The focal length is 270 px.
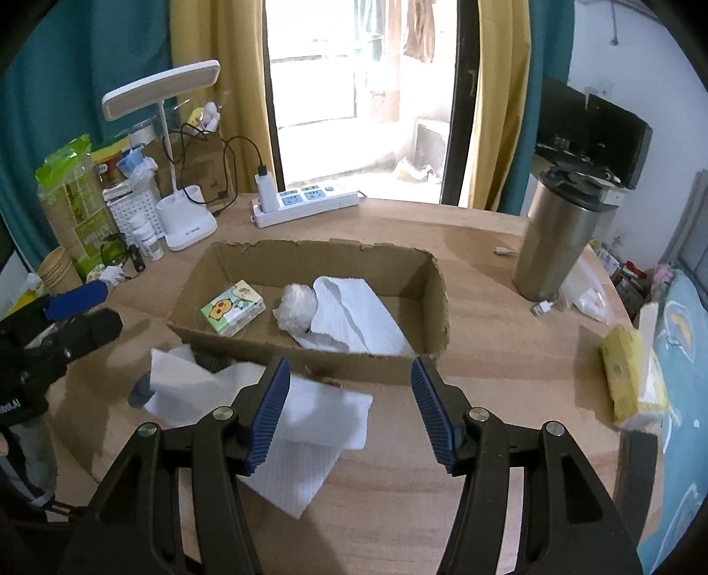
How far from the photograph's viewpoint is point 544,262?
0.872ft

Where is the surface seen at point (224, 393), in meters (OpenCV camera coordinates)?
(-0.093, 0.078, 0.177)

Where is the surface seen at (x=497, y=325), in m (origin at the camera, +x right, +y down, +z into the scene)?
(0.173, 0.043, 0.285)

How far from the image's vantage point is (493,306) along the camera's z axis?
0.306m

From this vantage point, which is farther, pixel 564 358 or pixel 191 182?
pixel 191 182

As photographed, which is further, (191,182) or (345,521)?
(191,182)

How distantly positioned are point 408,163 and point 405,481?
8.679ft

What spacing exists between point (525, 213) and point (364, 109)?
173.2 cm

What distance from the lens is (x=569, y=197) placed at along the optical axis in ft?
0.656

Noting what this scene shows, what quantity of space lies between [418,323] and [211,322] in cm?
22.5

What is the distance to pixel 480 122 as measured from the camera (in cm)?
69.7

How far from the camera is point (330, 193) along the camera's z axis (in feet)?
1.543

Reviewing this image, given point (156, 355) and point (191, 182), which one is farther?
point (191, 182)

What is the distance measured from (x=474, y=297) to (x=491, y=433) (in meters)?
0.281

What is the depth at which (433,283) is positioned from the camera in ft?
0.879

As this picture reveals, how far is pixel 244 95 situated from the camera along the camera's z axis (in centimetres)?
44.4

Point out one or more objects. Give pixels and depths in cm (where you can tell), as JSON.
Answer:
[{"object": "wooden table", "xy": [486, 274], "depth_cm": 34.6}, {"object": "open glass door", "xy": [358, 89]}]

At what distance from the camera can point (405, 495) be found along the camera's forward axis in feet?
0.565
